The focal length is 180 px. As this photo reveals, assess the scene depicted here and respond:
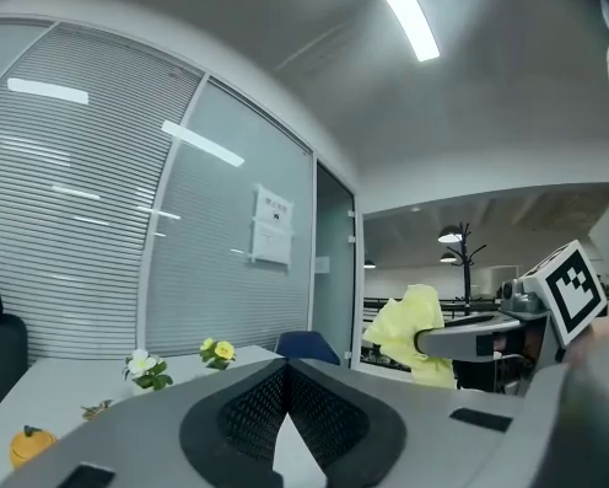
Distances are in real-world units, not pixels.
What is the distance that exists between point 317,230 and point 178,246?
76.13 inches

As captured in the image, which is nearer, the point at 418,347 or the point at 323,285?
the point at 418,347

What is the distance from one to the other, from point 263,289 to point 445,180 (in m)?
2.52

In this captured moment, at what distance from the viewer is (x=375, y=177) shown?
264.1 cm

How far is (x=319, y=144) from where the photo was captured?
76.42 inches

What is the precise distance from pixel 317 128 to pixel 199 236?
184.1cm

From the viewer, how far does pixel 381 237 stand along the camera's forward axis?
11.825ft

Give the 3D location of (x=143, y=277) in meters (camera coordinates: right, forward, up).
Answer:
(-0.656, 0.583, -0.121)

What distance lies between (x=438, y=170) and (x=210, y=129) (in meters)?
2.61

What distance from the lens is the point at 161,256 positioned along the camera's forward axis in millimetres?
673

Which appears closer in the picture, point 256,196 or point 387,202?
point 256,196

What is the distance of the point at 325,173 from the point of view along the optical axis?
2027 mm

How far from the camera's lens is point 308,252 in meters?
1.50

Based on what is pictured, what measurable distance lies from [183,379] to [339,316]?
198.8cm

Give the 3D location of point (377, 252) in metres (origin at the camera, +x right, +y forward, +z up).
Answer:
(1.625, 4.006, -0.172)

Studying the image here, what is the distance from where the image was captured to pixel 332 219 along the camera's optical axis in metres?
2.49

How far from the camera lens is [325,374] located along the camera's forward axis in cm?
8.0

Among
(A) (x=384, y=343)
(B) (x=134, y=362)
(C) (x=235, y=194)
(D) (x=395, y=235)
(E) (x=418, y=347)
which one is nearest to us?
(E) (x=418, y=347)

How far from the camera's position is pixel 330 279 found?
232.2 cm

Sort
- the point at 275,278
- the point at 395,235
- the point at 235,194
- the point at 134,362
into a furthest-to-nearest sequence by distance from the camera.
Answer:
1. the point at 395,235
2. the point at 275,278
3. the point at 235,194
4. the point at 134,362

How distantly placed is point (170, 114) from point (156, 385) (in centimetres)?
120.1

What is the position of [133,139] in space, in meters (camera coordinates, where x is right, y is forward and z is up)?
(-0.771, 0.599, 0.515)
